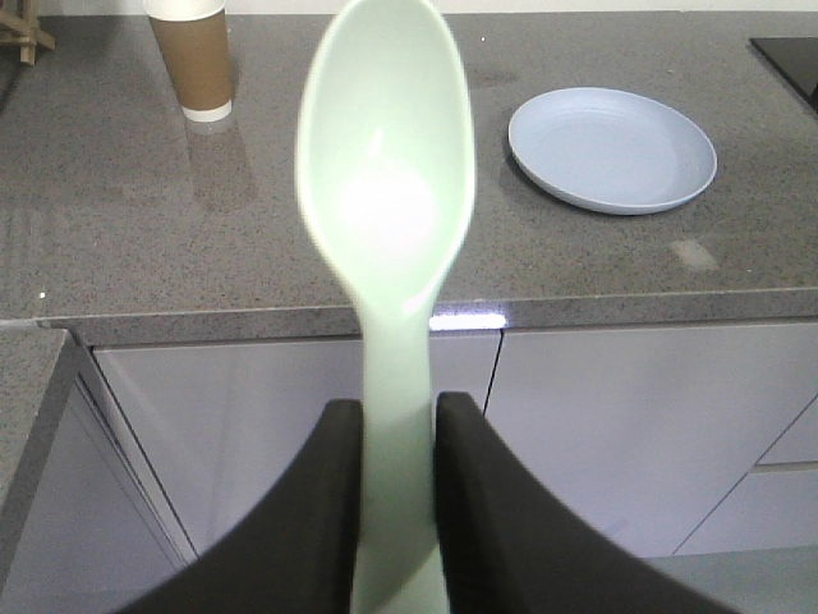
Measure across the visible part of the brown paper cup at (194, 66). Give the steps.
Actual size ≈ 6.7 cm
Endpoints: (168, 70), (229, 63)
Size in the image = √((229 − 168)² + (70 − 63)²) = 61 px
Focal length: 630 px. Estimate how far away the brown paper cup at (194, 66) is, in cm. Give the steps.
Depth = focal length × actual size ÷ size in the image = 630 × 6.7 ÷ 61 = 69.2 cm
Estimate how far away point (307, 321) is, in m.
0.578
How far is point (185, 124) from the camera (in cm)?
75.5
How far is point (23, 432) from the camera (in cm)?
47.6
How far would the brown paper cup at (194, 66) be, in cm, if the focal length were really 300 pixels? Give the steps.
Depth = focal length × actual size ÷ size in the image = 300 × 6.7 ÷ 61 = 33.0 cm
